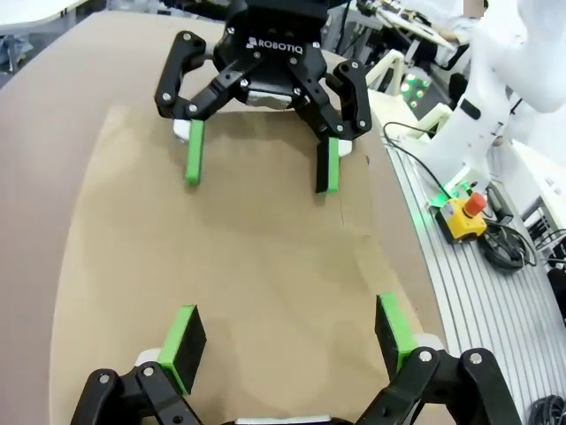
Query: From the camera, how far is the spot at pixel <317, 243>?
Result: roughly 20.5 centimeters
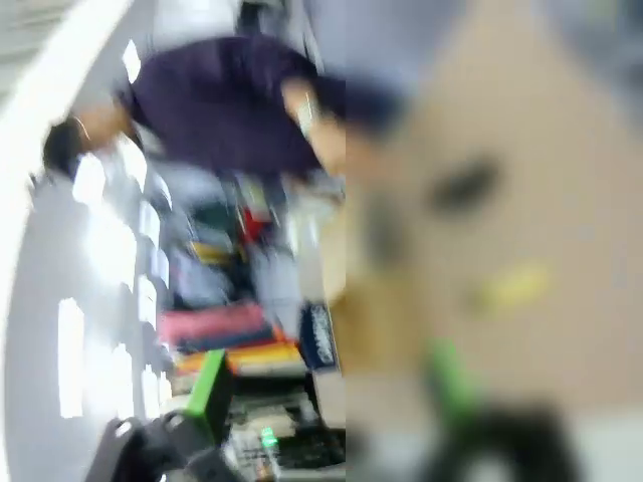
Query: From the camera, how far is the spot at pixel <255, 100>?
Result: roughly 84.1 centimeters
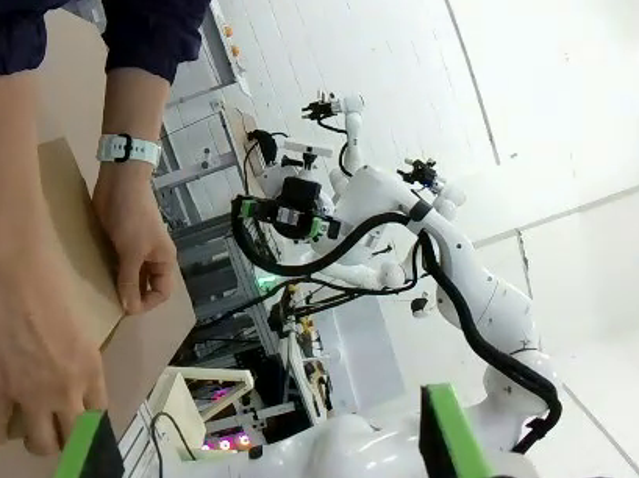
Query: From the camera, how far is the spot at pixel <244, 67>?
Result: roughly 403.1 centimeters
